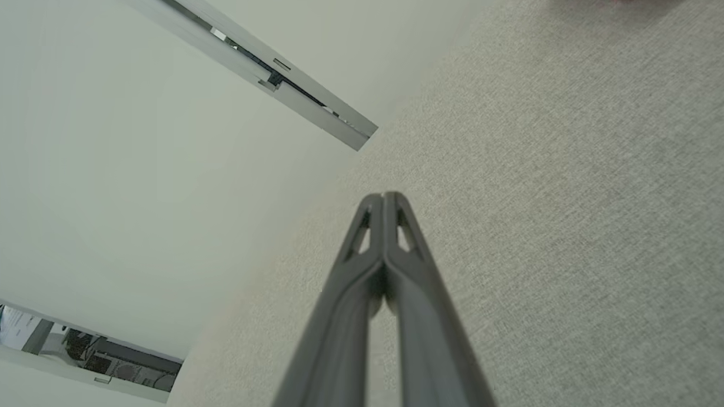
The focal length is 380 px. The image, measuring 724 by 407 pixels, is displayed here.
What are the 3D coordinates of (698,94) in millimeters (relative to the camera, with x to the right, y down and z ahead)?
(159, -51, 168)

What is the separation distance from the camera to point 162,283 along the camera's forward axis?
1063 mm

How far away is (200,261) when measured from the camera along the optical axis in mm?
1018

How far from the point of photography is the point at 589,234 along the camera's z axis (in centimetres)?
18.3

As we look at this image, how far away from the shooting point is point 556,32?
0.27 meters

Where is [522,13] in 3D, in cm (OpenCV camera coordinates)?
(14.5, -17.2, 32.7)

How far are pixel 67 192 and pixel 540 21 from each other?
100.6 centimetres

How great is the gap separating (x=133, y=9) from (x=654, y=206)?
79.6 centimetres

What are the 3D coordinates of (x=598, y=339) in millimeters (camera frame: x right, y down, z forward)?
(101, 58, 164)

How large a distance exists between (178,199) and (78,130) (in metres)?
0.24

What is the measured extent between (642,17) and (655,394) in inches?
8.10

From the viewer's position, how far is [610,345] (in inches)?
6.25

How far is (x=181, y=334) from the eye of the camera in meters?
1.20

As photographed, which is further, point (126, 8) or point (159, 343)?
point (159, 343)

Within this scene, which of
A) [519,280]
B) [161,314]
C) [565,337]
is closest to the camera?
[565,337]

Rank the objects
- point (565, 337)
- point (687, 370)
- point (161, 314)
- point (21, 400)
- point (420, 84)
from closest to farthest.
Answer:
point (687, 370) → point (565, 337) → point (420, 84) → point (21, 400) → point (161, 314)

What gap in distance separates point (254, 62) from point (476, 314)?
660mm

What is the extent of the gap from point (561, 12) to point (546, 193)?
0.16 metres

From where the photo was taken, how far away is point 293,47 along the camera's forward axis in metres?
0.70

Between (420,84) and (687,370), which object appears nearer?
(687,370)

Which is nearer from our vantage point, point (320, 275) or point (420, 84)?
point (320, 275)

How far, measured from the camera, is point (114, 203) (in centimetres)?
89.3

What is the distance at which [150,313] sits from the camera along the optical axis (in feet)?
3.73
